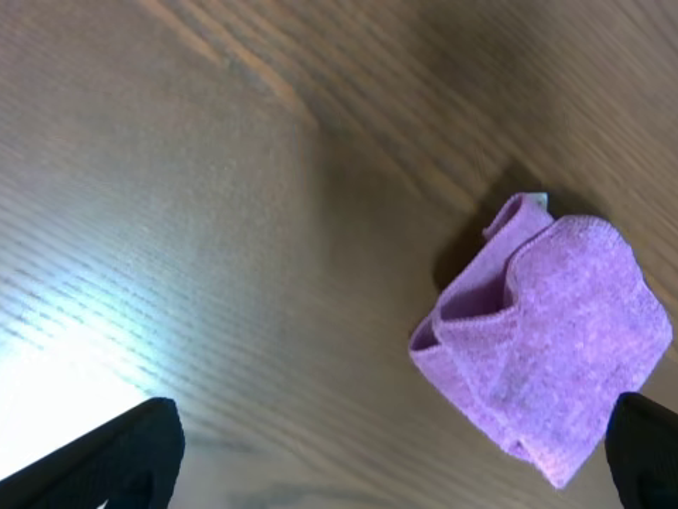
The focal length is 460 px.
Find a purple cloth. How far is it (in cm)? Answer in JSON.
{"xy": [541, 338], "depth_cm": 28.5}
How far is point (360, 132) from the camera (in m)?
0.272
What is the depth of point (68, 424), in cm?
24.1
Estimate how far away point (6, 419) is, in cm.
23.2
